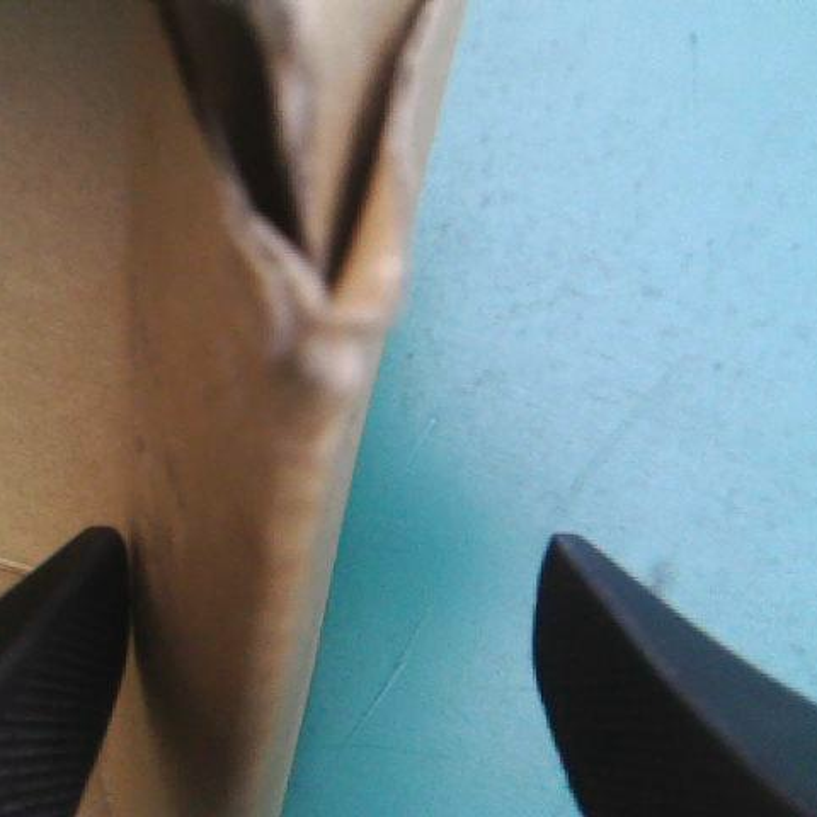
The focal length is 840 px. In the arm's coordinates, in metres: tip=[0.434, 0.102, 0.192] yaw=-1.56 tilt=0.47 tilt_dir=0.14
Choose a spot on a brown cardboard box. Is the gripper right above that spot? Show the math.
Brown cardboard box: pixel (62, 322)
Where the gripper would land: (350, 527)
Offset right in the picture ≈ -0.074 m
Offset up in the picture ≈ 0.053 m
Picture right, in the arm's axes = (cos(yaw), sin(yaw)) = (cos(-1.56), sin(-1.56)) = (0.011, -1.000)
Picture up, in the arm's axes = (-sin(yaw), cos(yaw)) = (1.000, 0.011)
Move = offset right × picture right + offset up × picture up = -0.074 × (0.011, -1.000) + 0.053 × (1.000, 0.011) = (0.052, 0.075) m
Goal = tip + move = (0.434, 0.102) + (0.052, 0.075) = (0.486, 0.177) m
Distance to move = √(0.052² + 0.075²) = 0.091 m
Lined up (within 0.02 m)? 0.091 ≥ 0.02, so no
